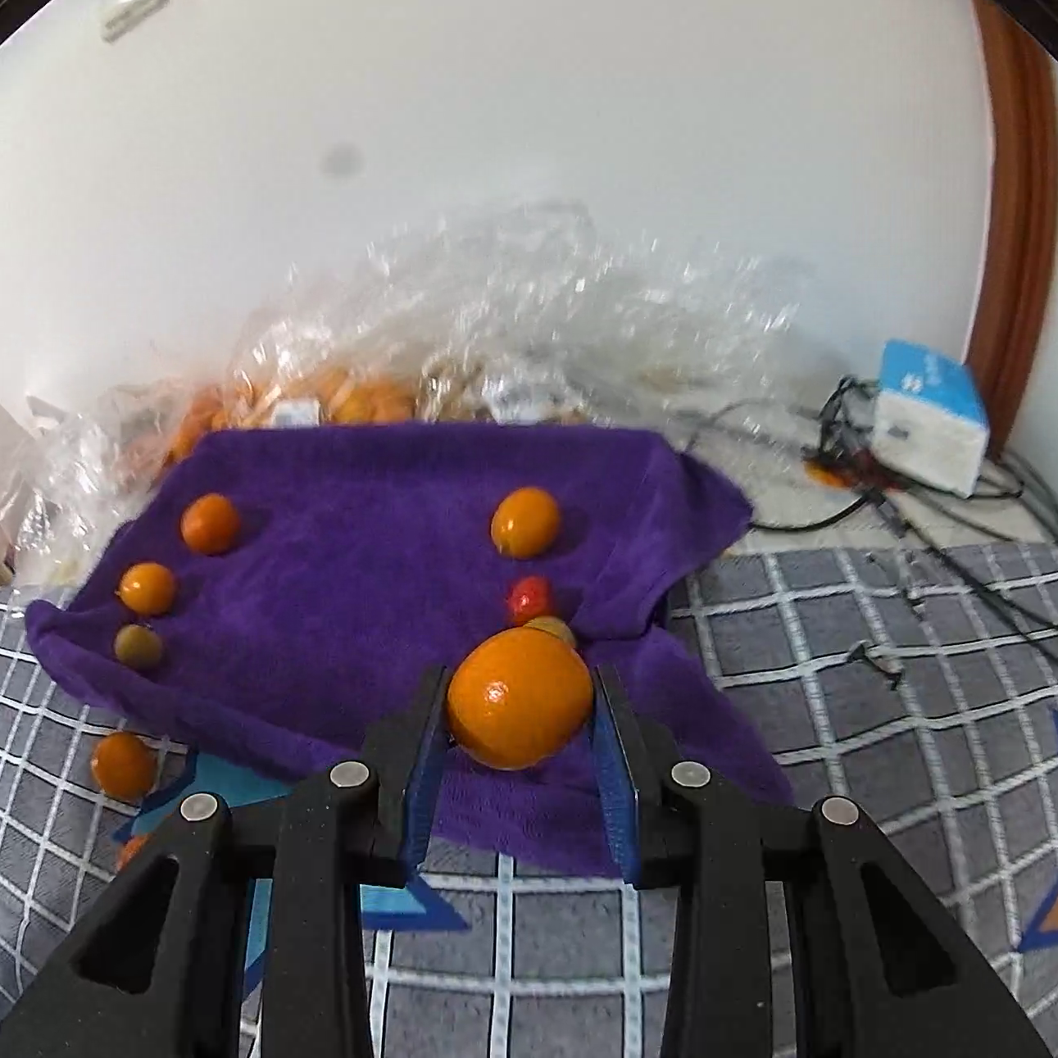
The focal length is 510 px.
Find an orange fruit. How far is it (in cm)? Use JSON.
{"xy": [520, 697], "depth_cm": 9.6}
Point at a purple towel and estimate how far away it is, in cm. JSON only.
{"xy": [366, 571], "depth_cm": 25.8}
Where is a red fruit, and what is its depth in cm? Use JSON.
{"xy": [530, 597], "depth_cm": 21.1}
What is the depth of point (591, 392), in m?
0.307
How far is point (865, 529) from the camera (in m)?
0.245
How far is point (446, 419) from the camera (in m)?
0.313
